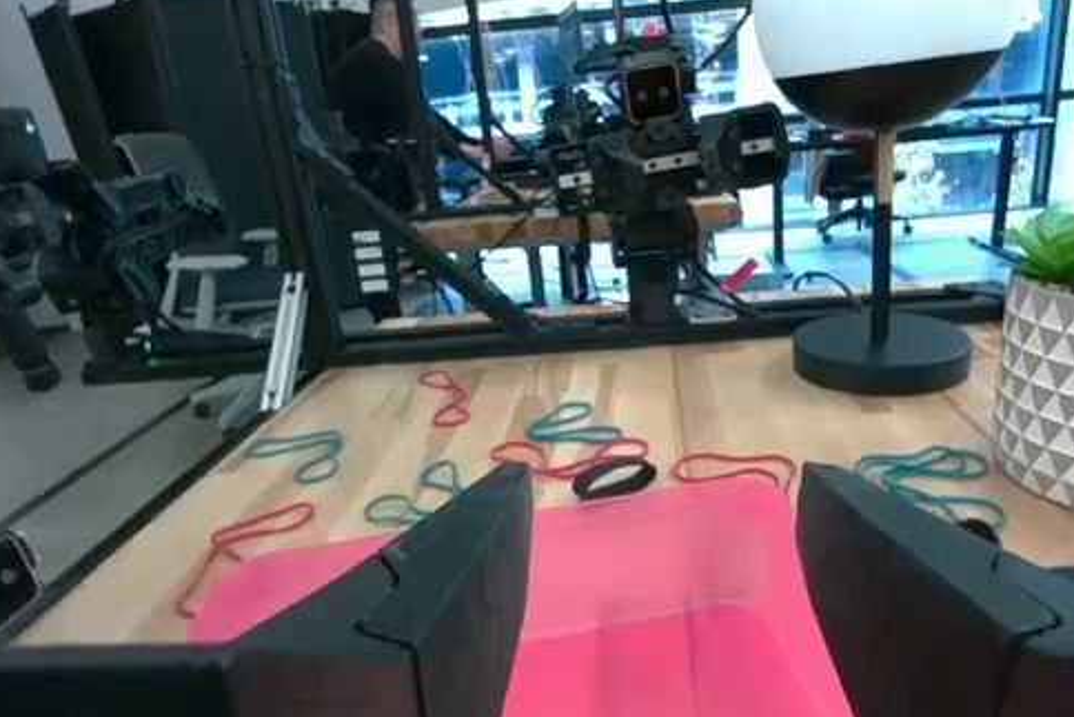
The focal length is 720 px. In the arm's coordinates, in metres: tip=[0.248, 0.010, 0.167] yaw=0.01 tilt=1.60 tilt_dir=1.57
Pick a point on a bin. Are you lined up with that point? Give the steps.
Bin: pixel (635, 624)
Spot straight below the gripper: below the image
Offset right in the image: about -0.020 m
Offset up in the image: about 0.202 m
Image right, in the arm's axes = (cos(yaw), sin(yaw)) = (cos(0.01), sin(0.01)) = (1.000, 0.010)
Image up, in the arm's axes = (-sin(yaw), cos(yaw)) = (-0.010, 1.000)
Move = offset right * image right + offset up * image up = -0.020 * (1.000, 0.010) + 0.202 * (-0.010, 1.000) = (-0.022, 0.202) m
Target = tip + move = (0.248, 0.010) + (-0.022, 0.202) = (0.226, 0.212) m
Distance to move = sqrt((-0.022)^2 + 0.202^2) = 0.203 m
Lined up (within 0.02 m)? 0.203 >= 0.02, so no
